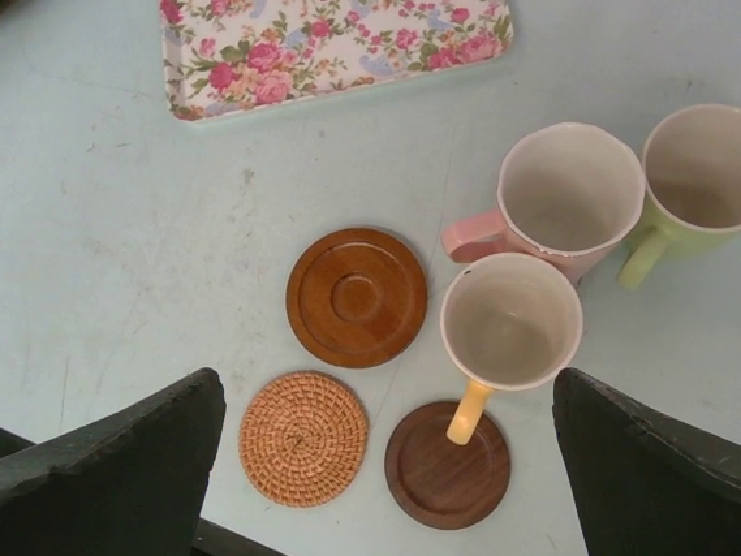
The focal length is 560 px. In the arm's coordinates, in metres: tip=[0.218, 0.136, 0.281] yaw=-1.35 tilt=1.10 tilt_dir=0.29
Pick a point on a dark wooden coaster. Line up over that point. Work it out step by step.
Dark wooden coaster: pixel (446, 475)
Where the gripper would land: (436, 414)
Offset right in the image ≈ 0.006 m
Offset up in the image ≈ -0.043 m
Image right, in the arm's axes = (cos(yaw), sin(yaw)) = (cos(-1.35), sin(-1.35)) = (0.219, -0.976)
Image up, in the arm's axes = (-sin(yaw), cos(yaw)) = (0.976, 0.219)
Move = offset right × image right + offset up × image up = 0.006 × (0.219, -0.976) + (-0.043) × (0.976, 0.219) = (-0.041, -0.015) m
Goal = tip + move = (0.218, 0.136) + (-0.041, -0.015) = (0.177, 0.121) m
Length of the move = √((-0.041)² + (-0.015)²) = 0.044 m
Lined up before moving (within 0.02 m)? 0.044 ≥ 0.02, so no
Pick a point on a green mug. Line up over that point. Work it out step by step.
Green mug: pixel (714, 152)
Where the gripper would land: (436, 414)
Offset right in the image ≈ 0.184 m
Offset up in the image ≈ 0.159 m
Image right, in the arm's axes = (cos(yaw), sin(yaw)) = (cos(-1.35), sin(-1.35)) = (0.219, -0.976)
Image up, in the arm's axes = (-sin(yaw), cos(yaw)) = (0.976, 0.219)
Move = offset right × image right + offset up × image up = 0.184 × (0.219, -0.976) + 0.159 × (0.976, 0.219) = (0.195, -0.145) m
Goal = tip + move = (0.218, 0.136) + (0.195, -0.145) = (0.413, -0.009) m
Length of the move = √(0.195² + (-0.145)²) = 0.243 m
Lined up before moving (within 0.02 m)? 0.243 ≥ 0.02, so no
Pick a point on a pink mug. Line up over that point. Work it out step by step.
Pink mug: pixel (572, 182)
Where the gripper would land: (436, 414)
Offset right in the image ≈ 0.095 m
Offset up in the image ≈ 0.143 m
Image right, in the arm's axes = (cos(yaw), sin(yaw)) = (cos(-1.35), sin(-1.35)) = (0.219, -0.976)
Image up, in the arm's axes = (-sin(yaw), cos(yaw)) = (0.976, 0.219)
Move = offset right × image right + offset up × image up = 0.095 × (0.219, -0.976) + 0.143 × (0.976, 0.219) = (0.160, -0.061) m
Goal = tip + move = (0.218, 0.136) + (0.160, -0.061) = (0.378, 0.075) m
Length of the move = √(0.160² + (-0.061)²) = 0.171 m
Lined up before moving (within 0.02 m)? 0.171 ≥ 0.02, so no
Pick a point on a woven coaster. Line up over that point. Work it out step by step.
Woven coaster: pixel (304, 423)
Where the gripper would land: (436, 414)
Offset right in the image ≈ -0.099 m
Offset up in the image ≈ -0.006 m
Image right, in the arm's axes = (cos(yaw), sin(yaw)) = (cos(-1.35), sin(-1.35)) = (0.219, -0.976)
Image up, in the arm's axes = (-sin(yaw), cos(yaw)) = (0.976, 0.219)
Move = offset right × image right + offset up × image up = -0.099 × (0.219, -0.976) + (-0.006) × (0.976, 0.219) = (-0.028, 0.095) m
Goal = tip + move = (0.218, 0.136) + (-0.028, 0.095) = (0.190, 0.231) m
Length of the move = √((-0.028)² + 0.095²) = 0.099 m
Lined up before moving (within 0.02 m)? 0.099 ≥ 0.02, so no
